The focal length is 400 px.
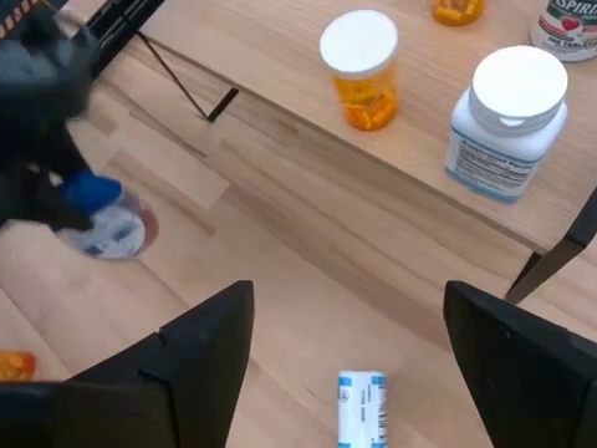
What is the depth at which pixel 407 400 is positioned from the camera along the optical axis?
0.348 metres

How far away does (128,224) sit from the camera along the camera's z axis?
373 mm

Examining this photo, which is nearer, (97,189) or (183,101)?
(97,189)

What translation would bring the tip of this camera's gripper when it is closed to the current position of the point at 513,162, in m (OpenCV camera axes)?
(0.092, -0.050, 0.089)

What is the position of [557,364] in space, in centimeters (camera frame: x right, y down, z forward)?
(4.2, 2.2, 6.3)

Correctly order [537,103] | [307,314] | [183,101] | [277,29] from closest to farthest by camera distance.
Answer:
[537,103] → [277,29] → [307,314] → [183,101]

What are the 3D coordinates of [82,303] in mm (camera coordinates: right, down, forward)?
(-250, 92, 477)

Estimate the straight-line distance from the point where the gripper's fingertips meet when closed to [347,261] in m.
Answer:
0.301

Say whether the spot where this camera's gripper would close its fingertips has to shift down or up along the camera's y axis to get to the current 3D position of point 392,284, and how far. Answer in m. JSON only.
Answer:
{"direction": "down", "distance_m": 0.039}

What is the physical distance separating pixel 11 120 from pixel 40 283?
304 millimetres

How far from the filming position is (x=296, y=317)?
0.401 metres

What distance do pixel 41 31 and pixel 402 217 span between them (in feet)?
1.079

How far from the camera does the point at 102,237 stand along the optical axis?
369 millimetres

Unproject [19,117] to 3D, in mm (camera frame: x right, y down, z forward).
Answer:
(-180, -69, 268)

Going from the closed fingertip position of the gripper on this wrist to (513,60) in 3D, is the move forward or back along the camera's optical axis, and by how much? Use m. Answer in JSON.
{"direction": "forward", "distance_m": 0.072}

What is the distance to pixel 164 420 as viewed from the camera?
5.7cm

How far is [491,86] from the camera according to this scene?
0.179 meters

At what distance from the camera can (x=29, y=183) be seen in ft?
0.899

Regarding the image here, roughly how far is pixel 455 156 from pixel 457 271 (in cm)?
17.8

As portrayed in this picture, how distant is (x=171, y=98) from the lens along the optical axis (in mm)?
553

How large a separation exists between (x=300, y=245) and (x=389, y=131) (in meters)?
0.183

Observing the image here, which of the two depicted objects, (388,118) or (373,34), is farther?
(388,118)

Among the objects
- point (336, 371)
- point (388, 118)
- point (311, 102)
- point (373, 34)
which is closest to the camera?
point (373, 34)

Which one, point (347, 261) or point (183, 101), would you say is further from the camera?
point (183, 101)

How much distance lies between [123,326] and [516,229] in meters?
0.403

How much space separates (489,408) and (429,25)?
0.293 meters

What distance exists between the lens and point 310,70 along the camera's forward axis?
1.040 ft
